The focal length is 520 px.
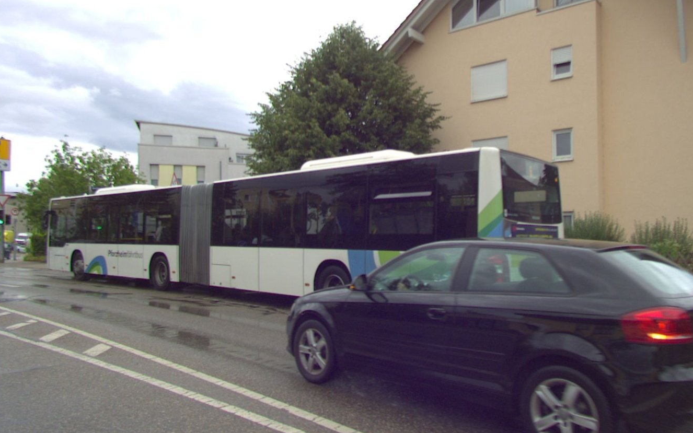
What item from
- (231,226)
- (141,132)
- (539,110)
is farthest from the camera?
(141,132)

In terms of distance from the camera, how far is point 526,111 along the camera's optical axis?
1826 cm

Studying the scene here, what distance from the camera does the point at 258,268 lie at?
11.2 metres

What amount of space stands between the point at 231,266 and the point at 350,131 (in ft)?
31.4

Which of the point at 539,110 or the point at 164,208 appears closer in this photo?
the point at 164,208

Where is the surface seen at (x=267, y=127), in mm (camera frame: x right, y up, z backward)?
(-2752, 3027, -18481)

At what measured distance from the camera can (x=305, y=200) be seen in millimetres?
13562

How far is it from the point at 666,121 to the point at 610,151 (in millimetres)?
1806

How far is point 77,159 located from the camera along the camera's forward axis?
3161 centimetres

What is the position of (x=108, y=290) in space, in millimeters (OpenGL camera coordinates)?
(-6803, -2055, -15276)

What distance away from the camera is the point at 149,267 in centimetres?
1449

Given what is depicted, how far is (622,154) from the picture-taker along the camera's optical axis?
16761 mm

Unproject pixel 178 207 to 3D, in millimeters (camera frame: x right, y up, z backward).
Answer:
(-5528, 295, -17521)

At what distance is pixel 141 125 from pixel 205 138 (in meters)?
5.88

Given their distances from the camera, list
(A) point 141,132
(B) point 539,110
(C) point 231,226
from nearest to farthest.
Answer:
(C) point 231,226 < (B) point 539,110 < (A) point 141,132

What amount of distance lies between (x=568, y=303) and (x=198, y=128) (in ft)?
166

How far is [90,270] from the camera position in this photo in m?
17.0

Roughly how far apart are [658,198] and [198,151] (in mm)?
41508

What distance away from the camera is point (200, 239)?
12981 millimetres

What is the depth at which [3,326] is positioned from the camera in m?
8.54

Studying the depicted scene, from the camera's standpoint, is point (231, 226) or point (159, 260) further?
point (159, 260)

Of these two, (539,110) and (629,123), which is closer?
(629,123)

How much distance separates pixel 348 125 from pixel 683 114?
10.5 metres
